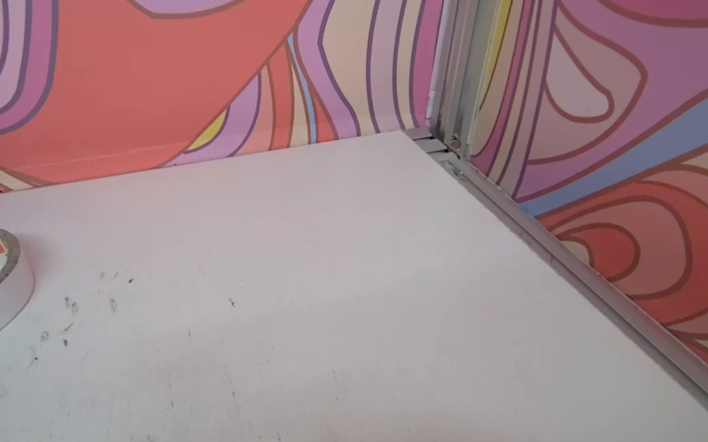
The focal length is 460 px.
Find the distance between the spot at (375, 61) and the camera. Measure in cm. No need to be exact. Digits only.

47

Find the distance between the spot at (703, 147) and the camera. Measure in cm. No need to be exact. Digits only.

31

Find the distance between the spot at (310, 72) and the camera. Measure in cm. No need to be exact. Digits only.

45

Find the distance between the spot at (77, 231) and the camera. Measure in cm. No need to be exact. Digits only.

32

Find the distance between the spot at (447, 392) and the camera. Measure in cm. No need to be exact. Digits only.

24

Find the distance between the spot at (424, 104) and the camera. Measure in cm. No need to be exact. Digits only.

52

